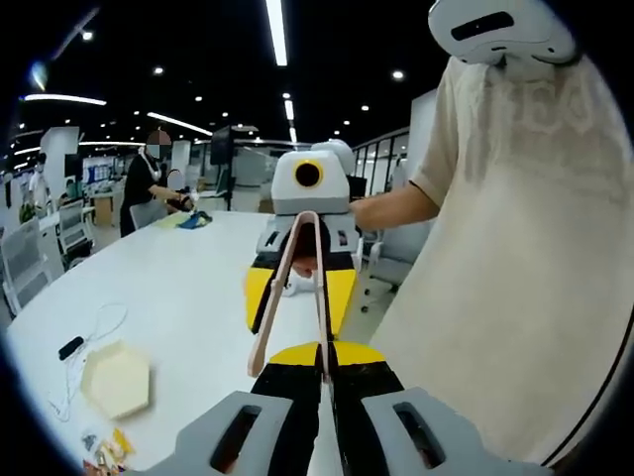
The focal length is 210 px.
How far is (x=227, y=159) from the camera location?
5.727 ft

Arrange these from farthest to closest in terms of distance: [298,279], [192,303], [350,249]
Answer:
[298,279] → [192,303] → [350,249]

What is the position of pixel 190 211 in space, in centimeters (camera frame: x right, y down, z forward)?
(-115.0, -27.2, 157.7)

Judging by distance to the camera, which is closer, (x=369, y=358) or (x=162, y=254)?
(x=369, y=358)

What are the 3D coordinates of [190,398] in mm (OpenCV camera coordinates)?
(-251, 298, 260)

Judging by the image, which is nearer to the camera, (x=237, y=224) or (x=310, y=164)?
(x=310, y=164)

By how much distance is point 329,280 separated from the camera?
0.140 m

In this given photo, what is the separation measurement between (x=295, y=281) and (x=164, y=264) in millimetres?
582

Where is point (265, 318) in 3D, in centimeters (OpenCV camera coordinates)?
(-3.4, 4.6, 11.9)

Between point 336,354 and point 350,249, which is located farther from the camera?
point 350,249

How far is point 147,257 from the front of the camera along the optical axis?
2.393 feet

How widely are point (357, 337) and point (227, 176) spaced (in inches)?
75.46

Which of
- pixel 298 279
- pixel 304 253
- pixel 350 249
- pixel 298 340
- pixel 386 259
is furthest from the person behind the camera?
pixel 386 259

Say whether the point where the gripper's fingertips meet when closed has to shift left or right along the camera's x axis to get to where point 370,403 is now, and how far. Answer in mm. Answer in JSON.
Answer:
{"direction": "right", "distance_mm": 18}

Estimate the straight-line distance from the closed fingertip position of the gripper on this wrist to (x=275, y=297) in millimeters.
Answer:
32

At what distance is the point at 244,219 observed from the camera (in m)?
1.540

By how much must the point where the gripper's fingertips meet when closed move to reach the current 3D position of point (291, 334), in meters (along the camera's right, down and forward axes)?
(-0.075, 0.188, 0.382)

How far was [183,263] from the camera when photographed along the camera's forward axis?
0.754 meters

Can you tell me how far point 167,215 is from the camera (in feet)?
4.639

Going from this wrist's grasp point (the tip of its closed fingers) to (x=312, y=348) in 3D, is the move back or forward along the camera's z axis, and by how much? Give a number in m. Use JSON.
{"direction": "back", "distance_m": 0.027}

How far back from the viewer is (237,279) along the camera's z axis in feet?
2.373

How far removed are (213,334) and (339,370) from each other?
0.498 m

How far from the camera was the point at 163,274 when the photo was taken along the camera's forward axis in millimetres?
644

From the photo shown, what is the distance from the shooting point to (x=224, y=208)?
1954 millimetres

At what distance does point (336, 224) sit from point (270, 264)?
7.6cm

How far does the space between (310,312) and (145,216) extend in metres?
1.420
